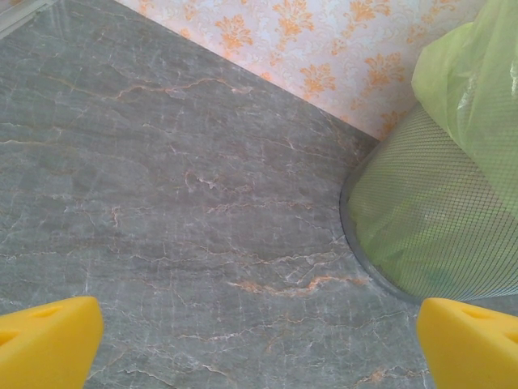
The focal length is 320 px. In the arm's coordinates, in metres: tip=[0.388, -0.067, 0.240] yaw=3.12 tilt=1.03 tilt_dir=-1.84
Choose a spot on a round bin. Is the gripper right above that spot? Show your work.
Round bin: at (421, 235)
Going straight down, the gripper lands at: (165, 356)
Gap right in the image ≈ 0.218 m
Gap up in the image ≈ 0.106 m
Image right, in the arm's axes = (cos(yaw), sin(yaw)) = (cos(3.12), sin(3.12)) = (-1.000, 0.022)
Image up, in the arm's axes = (-sin(yaw), cos(yaw)) = (-0.022, -1.000)
Move = gap right * image right + gap up * image up = 0.218 * (-1.000, 0.022) + 0.106 * (-0.022, -1.000) = (-0.220, -0.101) m
Goal = tip + move = (0.388, -0.067) + (-0.220, -0.101) = (0.168, -0.168) m
Length of the move = sqrt((-0.220)^2 + (-0.101)^2) = 0.242 m
Lined up (within 0.02 m)? 0.242 >= 0.02, so no
